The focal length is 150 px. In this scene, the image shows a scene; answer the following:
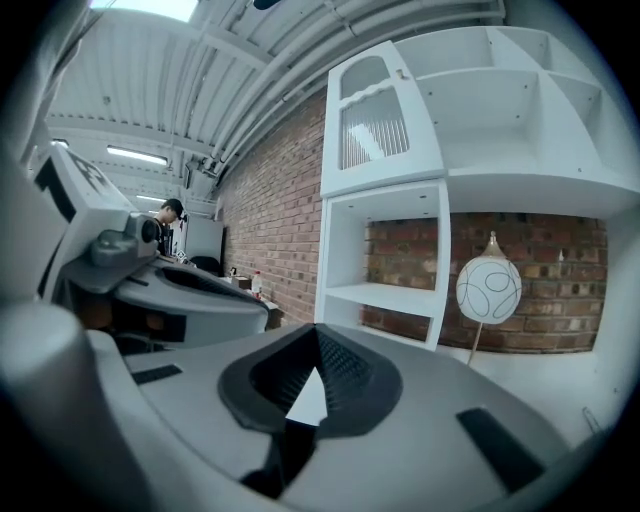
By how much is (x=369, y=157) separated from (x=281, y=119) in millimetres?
1627

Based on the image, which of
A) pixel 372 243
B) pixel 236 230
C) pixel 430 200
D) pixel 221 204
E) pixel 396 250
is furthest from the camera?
pixel 221 204

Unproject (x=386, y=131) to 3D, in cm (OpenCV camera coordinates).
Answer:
(16.0, -28.2, 28.4)

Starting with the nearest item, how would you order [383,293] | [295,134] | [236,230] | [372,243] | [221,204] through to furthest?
[383,293], [372,243], [295,134], [236,230], [221,204]

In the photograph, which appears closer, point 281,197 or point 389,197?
point 389,197

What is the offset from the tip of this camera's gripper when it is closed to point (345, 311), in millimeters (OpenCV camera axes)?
(94, 148, 364)

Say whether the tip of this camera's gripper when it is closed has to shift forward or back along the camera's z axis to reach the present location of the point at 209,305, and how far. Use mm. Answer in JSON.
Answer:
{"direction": "back", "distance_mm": 29}

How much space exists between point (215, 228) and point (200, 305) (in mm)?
2292

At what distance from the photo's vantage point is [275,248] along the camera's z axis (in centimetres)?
109.9

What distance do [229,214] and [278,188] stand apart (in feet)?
4.289

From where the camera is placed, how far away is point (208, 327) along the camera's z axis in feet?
0.237

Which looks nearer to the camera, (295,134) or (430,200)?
(430,200)

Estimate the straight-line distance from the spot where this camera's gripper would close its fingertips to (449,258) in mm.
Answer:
260

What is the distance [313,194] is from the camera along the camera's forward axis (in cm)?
87.4

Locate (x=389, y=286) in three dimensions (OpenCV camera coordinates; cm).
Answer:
(23.8, 12.2, 47.4)

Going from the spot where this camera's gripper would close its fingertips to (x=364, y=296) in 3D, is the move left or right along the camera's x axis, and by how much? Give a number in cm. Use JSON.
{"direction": "right", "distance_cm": 10.9}

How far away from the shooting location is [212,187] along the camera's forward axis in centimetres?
298.1

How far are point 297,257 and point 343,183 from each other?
64.3 centimetres

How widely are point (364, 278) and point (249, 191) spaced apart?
5.135 feet

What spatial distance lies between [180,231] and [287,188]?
1.722 m

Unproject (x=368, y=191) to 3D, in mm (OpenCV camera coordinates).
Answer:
(114, -136, 323)

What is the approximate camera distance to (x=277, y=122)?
1.341 meters

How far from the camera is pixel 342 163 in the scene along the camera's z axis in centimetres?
36.6

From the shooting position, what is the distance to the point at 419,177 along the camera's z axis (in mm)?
244

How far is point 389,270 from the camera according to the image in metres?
0.563

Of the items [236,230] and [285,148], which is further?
[236,230]

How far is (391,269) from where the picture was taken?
55.7cm
